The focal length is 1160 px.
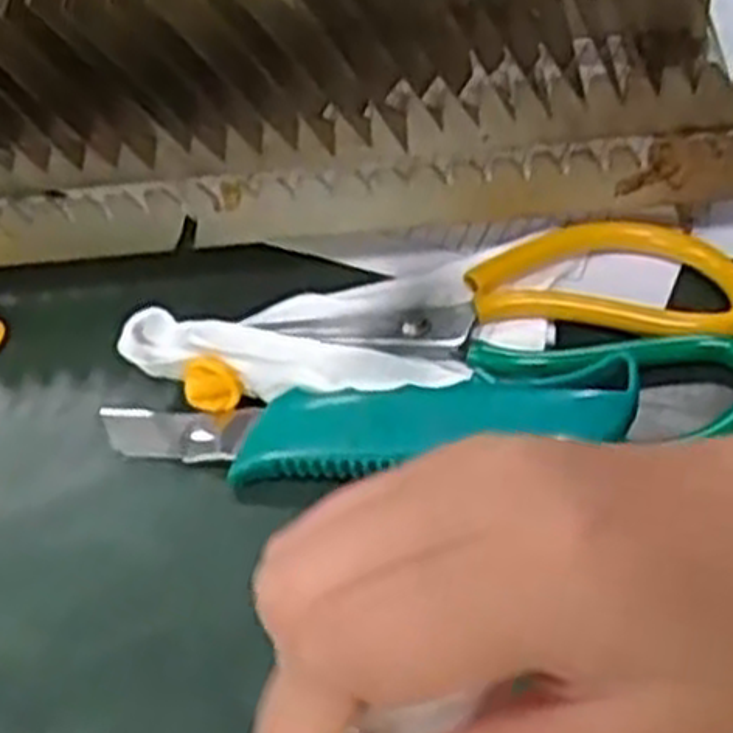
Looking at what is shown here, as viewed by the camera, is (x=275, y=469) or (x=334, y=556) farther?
(x=275, y=469)

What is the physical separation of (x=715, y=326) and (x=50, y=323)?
0.814 ft

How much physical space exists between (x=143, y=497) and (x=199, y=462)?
2.2cm

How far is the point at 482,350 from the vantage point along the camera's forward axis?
0.404 metres

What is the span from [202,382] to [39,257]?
0.089m

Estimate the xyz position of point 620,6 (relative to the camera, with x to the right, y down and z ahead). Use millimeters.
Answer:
(103, -146, 477)

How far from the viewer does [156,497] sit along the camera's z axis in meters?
0.382

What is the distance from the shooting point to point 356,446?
37.3 centimetres

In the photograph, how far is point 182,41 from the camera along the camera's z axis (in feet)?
1.299

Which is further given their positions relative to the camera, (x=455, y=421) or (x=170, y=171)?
(x=170, y=171)

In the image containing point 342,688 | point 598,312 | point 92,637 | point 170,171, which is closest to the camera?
point 342,688

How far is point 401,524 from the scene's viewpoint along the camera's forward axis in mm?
209

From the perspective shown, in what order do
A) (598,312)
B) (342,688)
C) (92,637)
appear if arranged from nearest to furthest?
1. (342,688)
2. (92,637)
3. (598,312)

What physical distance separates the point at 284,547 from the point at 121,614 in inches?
5.89

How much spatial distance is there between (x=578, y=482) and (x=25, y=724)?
8.21 inches

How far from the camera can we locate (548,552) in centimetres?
19.0

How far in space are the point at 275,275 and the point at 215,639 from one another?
0.161 meters

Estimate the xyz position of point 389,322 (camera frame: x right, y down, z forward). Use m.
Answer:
(0.008, -0.016, 0.415)

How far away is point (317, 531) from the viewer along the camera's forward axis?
22.0 centimetres

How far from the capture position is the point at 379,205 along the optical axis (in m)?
0.419

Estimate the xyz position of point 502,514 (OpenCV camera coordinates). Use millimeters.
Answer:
(24, 26, 200)

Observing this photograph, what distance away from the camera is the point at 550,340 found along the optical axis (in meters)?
0.408

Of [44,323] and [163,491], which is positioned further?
[44,323]
